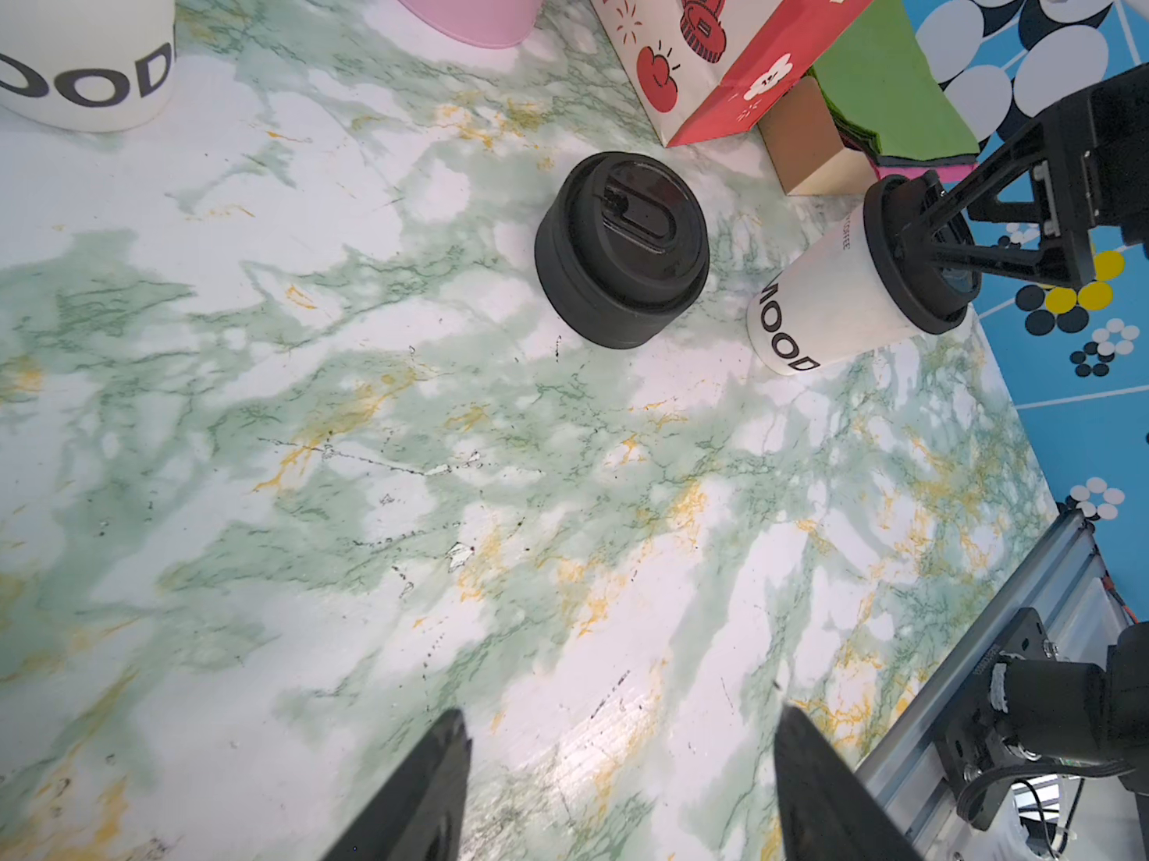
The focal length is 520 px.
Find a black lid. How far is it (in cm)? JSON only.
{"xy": [620, 239], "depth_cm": 25.4}
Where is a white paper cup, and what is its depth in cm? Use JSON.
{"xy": [74, 63], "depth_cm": 16.7}
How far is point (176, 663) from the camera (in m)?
0.170
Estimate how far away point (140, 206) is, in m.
0.195
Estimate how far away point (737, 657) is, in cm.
29.2
